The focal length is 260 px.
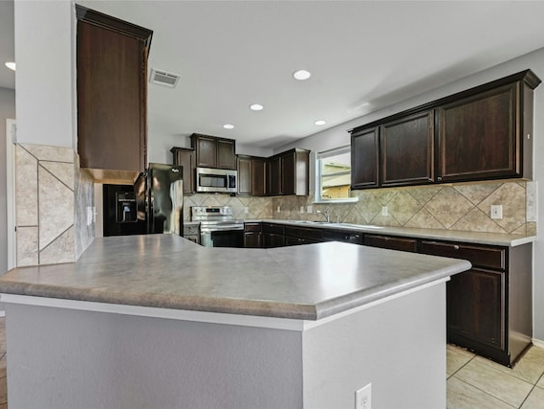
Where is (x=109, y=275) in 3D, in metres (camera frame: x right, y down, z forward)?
(-0.55, 0.24, 0.90)

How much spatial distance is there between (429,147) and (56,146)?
279 centimetres

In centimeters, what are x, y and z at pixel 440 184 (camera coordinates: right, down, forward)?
(159, -19, 241)

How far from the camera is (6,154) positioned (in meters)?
2.77

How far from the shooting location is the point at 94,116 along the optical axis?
1408mm

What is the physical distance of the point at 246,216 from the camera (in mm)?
5335

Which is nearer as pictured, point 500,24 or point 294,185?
point 500,24

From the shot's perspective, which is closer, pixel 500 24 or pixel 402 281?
pixel 402 281

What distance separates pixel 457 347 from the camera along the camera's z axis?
2051 mm

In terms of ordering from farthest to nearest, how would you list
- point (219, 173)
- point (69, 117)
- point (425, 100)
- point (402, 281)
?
point (219, 173) > point (425, 100) > point (69, 117) > point (402, 281)

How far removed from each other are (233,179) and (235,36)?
297cm

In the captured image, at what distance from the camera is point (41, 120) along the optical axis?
3.56 feet

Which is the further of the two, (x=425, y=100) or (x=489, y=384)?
(x=425, y=100)

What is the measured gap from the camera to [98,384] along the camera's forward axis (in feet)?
2.81

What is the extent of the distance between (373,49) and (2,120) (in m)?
3.70

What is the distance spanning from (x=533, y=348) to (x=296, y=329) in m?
2.50

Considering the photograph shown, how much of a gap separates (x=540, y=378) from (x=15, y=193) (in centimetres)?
304

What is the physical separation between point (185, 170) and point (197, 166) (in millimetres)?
200

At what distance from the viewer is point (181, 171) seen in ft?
13.4

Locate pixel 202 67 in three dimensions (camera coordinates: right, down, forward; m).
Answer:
(-0.63, -1.23, 2.35)

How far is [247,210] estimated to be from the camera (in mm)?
5350

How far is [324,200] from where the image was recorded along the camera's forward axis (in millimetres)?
4358

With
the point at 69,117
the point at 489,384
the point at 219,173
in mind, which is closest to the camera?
the point at 69,117
